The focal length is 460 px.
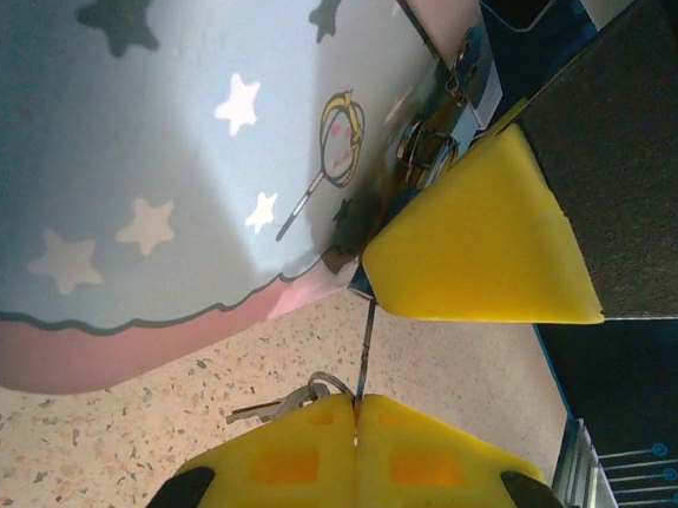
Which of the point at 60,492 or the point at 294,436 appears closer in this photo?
the point at 294,436

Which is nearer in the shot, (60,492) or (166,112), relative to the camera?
(166,112)

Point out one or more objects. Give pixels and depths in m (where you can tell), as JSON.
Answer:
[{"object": "tin", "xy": [150, 147], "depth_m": 0.043}, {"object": "key", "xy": [291, 403]}]

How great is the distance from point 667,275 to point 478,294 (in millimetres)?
30

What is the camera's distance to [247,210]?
60mm

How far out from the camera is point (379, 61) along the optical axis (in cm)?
7.0

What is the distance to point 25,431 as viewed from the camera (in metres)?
0.14

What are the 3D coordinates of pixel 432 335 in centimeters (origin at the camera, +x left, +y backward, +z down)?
(-7.8, -38.2, 6.8)

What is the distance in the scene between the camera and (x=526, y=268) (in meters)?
0.08

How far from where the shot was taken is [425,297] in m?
0.09

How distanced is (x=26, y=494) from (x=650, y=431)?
77.2cm

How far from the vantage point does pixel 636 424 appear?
2.158 feet

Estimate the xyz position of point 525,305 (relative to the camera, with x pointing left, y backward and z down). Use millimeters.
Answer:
(-32, -78, 9)

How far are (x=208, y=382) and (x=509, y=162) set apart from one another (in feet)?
0.52

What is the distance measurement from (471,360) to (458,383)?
48mm

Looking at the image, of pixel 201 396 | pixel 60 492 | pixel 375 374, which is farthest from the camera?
pixel 375 374

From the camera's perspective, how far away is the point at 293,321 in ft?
0.81

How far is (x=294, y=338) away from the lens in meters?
0.24
